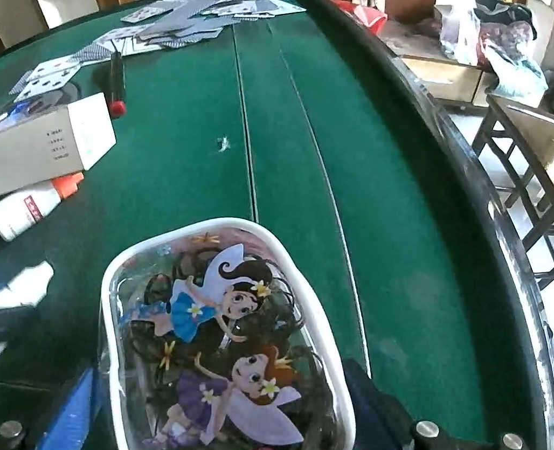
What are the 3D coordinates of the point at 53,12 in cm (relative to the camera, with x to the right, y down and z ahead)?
(-95.5, -105.7, 105.7)

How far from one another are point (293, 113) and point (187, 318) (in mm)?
195

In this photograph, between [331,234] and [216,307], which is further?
[331,234]

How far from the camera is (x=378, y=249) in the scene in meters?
0.176

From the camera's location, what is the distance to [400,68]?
29.5cm

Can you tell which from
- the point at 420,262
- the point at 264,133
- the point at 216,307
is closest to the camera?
the point at 216,307

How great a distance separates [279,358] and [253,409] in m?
0.017

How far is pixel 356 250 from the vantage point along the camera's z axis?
176 millimetres

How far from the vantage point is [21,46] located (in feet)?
1.602

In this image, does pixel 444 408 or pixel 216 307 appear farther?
pixel 444 408

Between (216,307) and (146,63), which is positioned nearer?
(216,307)

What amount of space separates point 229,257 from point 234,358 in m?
0.036

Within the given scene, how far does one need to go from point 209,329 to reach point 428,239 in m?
0.141

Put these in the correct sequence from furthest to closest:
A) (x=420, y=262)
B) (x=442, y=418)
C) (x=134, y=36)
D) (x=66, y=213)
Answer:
(x=134, y=36) → (x=66, y=213) → (x=420, y=262) → (x=442, y=418)

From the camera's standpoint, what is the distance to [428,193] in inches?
7.94

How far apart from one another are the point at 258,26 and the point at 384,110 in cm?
22.4

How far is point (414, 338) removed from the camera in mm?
146

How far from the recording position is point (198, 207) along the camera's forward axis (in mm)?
192

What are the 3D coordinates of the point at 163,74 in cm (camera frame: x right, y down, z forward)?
(-10.8, -15.8, 30.1)

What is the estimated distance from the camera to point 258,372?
8.9cm

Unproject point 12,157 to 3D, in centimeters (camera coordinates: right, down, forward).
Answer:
(-15.9, -4.9, 15.5)

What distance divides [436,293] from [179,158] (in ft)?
0.597

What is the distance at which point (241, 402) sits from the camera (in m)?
0.083
